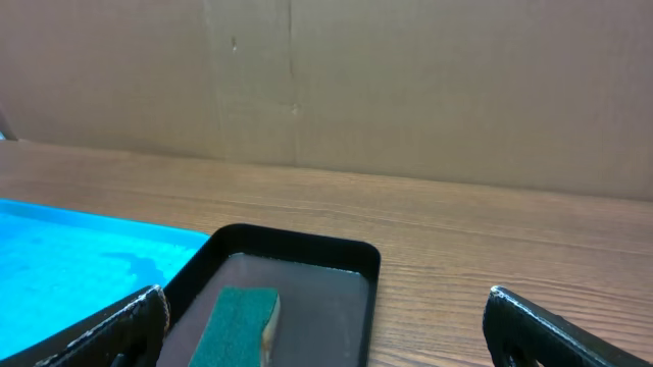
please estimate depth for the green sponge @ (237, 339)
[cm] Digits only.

25.7

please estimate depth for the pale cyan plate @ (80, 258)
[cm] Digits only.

38.6

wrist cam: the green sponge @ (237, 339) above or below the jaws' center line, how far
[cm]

down: 14.8

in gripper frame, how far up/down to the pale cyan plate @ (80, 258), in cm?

down: 17.1

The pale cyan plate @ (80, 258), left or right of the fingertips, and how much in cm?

left: 28.9

